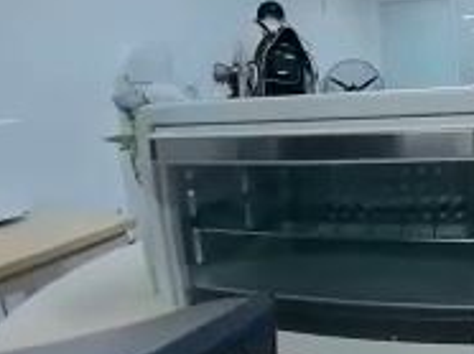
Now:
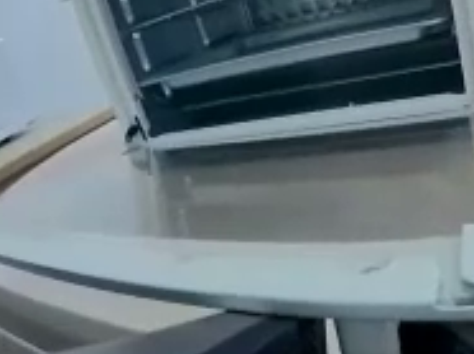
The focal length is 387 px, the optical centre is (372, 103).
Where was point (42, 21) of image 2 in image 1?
[51, 90]
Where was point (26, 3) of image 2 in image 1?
[41, 69]
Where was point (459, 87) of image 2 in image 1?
out of view
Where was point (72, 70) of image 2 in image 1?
[67, 145]
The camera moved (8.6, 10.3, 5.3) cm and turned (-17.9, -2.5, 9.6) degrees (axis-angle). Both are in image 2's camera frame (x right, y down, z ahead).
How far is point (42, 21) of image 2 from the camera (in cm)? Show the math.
Match in image 1: (51, 90)
Lens distortion: too large to triangulate
Estimated depth ~ 162.6 cm
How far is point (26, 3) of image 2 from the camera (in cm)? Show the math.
Match in image 1: (41, 69)
Lens distortion: too large to triangulate
Estimated depth ~ 154.9 cm
